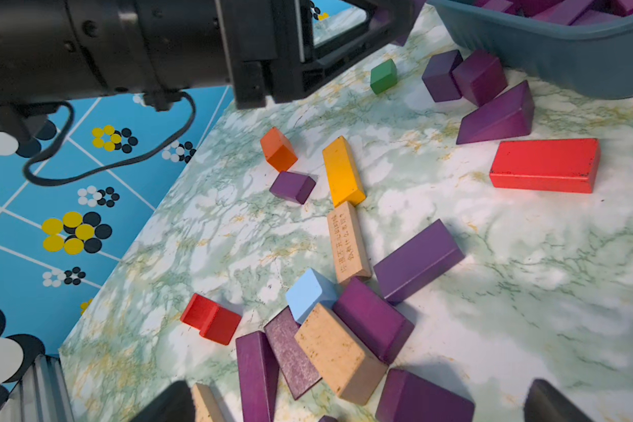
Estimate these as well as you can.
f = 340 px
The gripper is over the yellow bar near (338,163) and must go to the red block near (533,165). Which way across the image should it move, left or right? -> right
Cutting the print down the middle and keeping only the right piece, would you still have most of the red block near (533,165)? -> yes
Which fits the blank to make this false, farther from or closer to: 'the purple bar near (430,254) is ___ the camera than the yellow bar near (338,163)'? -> farther from
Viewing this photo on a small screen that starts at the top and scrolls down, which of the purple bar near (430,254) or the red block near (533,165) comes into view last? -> the purple bar
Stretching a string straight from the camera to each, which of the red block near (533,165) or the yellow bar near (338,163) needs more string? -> the yellow bar
